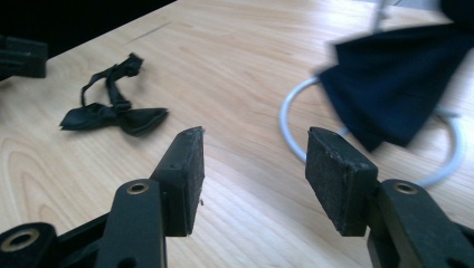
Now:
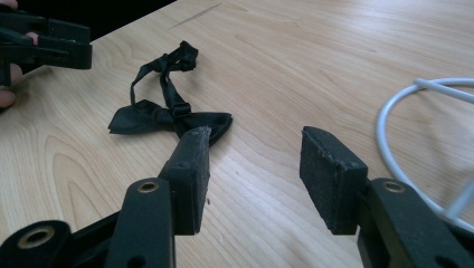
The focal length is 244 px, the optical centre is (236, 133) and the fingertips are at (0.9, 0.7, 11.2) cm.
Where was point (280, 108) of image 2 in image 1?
[208, 102]
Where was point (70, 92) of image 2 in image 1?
[29, 101]
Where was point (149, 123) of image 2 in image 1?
[96, 119]
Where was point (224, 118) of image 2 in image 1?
[159, 112]
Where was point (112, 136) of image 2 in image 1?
[64, 133]
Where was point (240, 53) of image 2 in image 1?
[183, 61]
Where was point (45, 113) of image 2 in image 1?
[3, 120]
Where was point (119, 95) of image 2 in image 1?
[73, 101]
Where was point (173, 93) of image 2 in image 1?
[116, 93]
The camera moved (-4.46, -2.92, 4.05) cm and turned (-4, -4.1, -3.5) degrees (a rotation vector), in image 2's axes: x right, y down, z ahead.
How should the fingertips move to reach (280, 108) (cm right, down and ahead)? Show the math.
In image 1: (208, 102)
Lens distortion: small
With the camera's turn undone = (208, 102) rotated by (4, 4.1, 3.5) degrees = (228, 84)
Shift in x = 228 - 280 = -52 px
Pixels from centre = 228 - 236 = -8 px
Depth = (focal length * move right - pixels from centre * move ahead) / shift = (244 * (-4.46) - (-8) * 4.05) / (-52) = (-1088.24 - (-32.4)) / (-52) = -1055.84 / (-52) = 20.3 cm
Right of the camera = (x - centre x) * depth / focal length = (280 - 236) * 20.3 / 244 = 3.7 cm
Down from the camera = (y - centre y) * depth / focal length = (108 - 133) * 20.3 / 244 = -2.1 cm
From the fingertips = (right, down, depth) - fingertips = (3.7, -2.1, 20.3) - (0.9, 0.7, 11.2) = (2.8, -2.8, 9.1) cm
Would closing now pinch that exact spot? no
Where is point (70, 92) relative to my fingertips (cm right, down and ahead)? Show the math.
In image 1: (29, 101)
Lens distortion: small
With the camera's turn undone = (29, 101) rotated by (4, 4.1, 3.5) degrees = (58, 74)
Shift in y = 74 - 92 = -18 px
Pixels from centre = 74 - 133 = -59 px
Depth = (focal length * move down - pixels from centre * move ahead) / shift = (244 * (-2.92) - (-59) * 4.05) / (-18) = (-712.48 - (-238.95)) / (-18) = -473.53 / (-18) = 26.3 cm
Right of the camera = (x - centre x) * depth / focal length = (70 - 236) * 26.3 / 244 = -17.9 cm
Down from the camera = (y - centre y) * depth / focal length = (92 - 133) * 26.3 / 244 = -4.4 cm
From the fingertips = (right, down, depth) - fingertips = (-17.9, -4.4, 26.3) - (0.9, 0.7, 11.2) = (-18.8, -5.1, 15.1) cm
Would closing now pinch that exact spot? no
